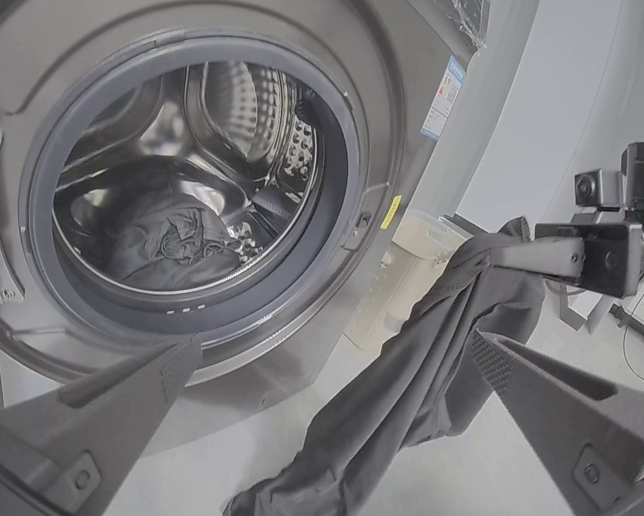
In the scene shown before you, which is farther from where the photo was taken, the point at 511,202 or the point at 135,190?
the point at 511,202

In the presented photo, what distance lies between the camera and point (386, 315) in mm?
789

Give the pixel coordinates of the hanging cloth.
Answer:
(421,389)

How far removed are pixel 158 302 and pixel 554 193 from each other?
258.3 centimetres

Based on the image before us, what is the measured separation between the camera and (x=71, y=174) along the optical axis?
367mm

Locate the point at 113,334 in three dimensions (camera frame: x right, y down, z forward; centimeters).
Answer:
(-19.9, 8.2, 24.6)

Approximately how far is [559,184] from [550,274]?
2.400m

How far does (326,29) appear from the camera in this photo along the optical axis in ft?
0.638

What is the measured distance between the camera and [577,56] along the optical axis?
139.4 cm

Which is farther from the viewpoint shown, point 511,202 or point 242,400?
point 511,202

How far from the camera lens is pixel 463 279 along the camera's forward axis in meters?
0.197

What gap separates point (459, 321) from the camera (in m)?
0.207

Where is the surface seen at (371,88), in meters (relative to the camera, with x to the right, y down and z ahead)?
(0.052, -0.176, 0.266)

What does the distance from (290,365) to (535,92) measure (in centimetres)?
256.4

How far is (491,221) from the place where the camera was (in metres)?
2.203

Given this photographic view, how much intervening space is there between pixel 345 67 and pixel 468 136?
6.285ft

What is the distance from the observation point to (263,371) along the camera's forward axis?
1.550 feet

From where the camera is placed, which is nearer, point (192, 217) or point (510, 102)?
point (192, 217)
